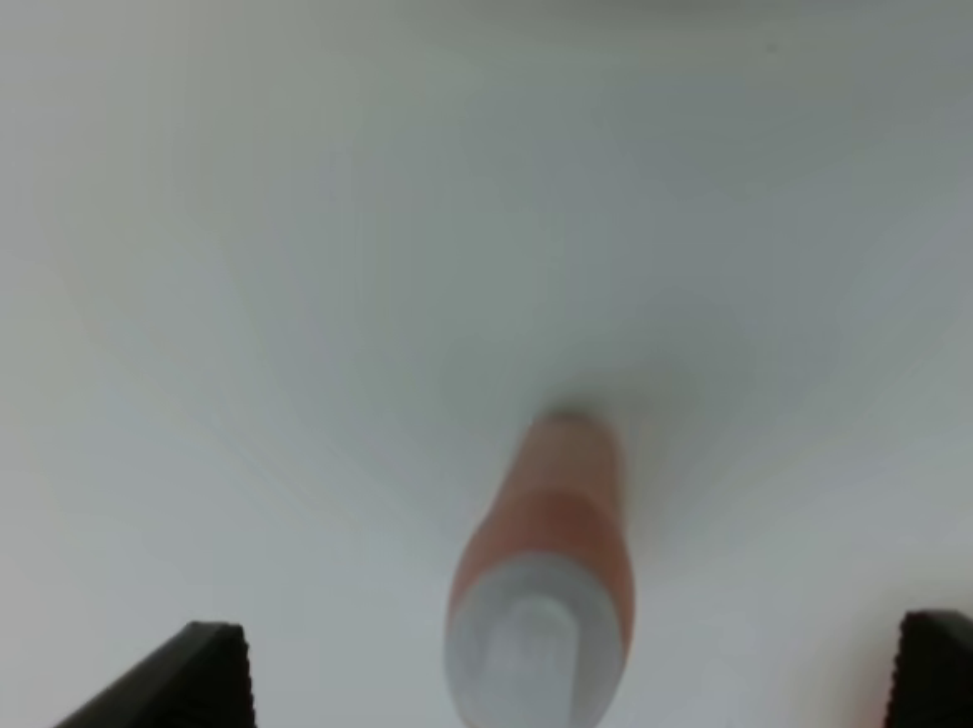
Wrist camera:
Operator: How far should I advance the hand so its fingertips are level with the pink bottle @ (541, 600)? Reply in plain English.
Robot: The forward offset of the pink bottle @ (541, 600) from the gripper's fingertips along the tool axis is 3.8cm.
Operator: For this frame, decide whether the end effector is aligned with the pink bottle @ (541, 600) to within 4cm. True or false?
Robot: true
